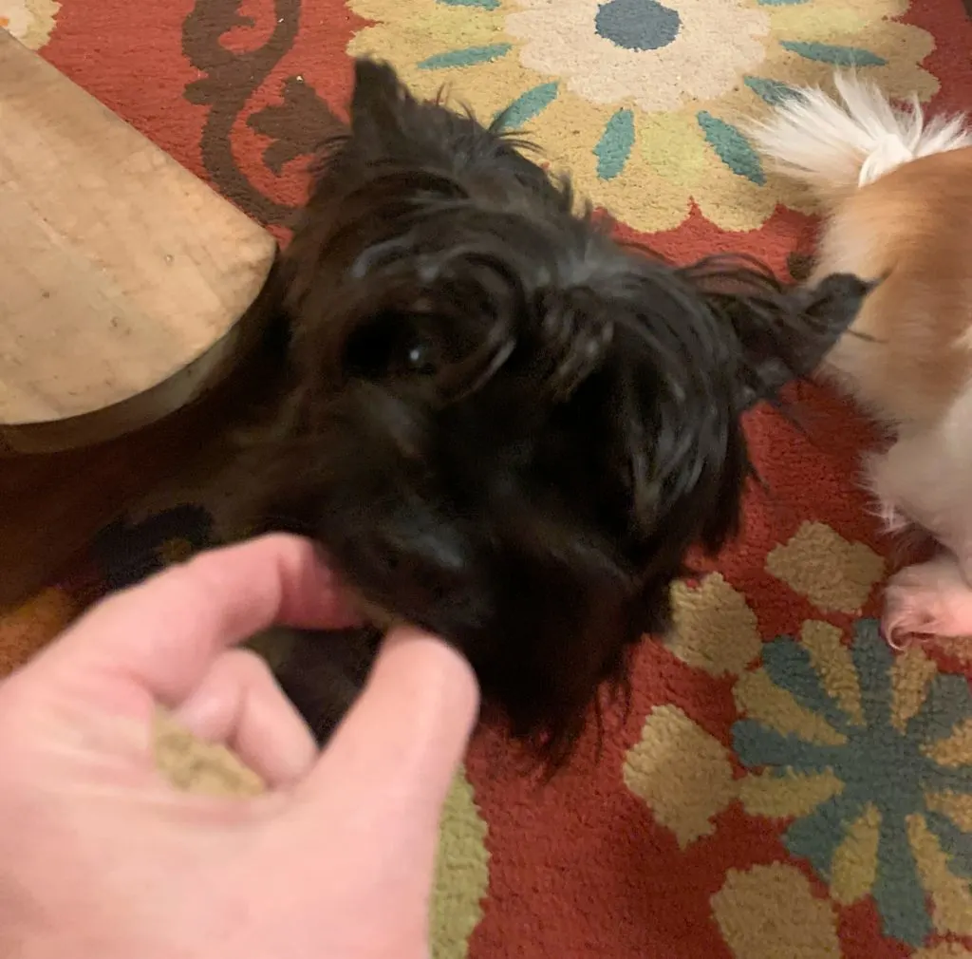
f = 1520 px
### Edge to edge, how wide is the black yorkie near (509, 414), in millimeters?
Approx. 180 mm.

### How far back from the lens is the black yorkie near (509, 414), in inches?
Approx. 17.0 in.

